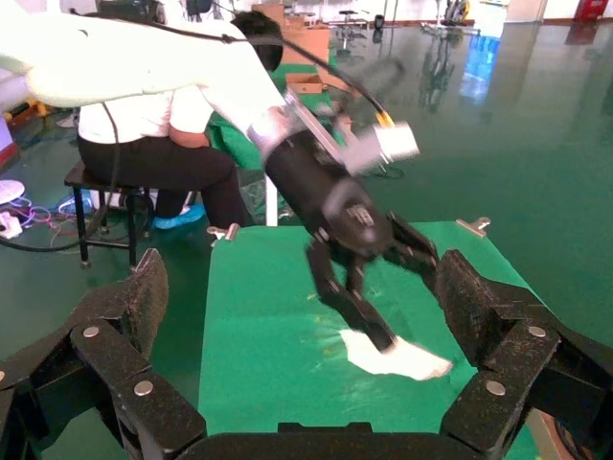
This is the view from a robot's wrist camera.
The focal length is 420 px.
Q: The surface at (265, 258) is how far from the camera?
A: Approximately 850 mm.
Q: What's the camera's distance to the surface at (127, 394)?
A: Approximately 78 mm.
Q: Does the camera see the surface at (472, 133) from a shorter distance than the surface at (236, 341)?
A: No.
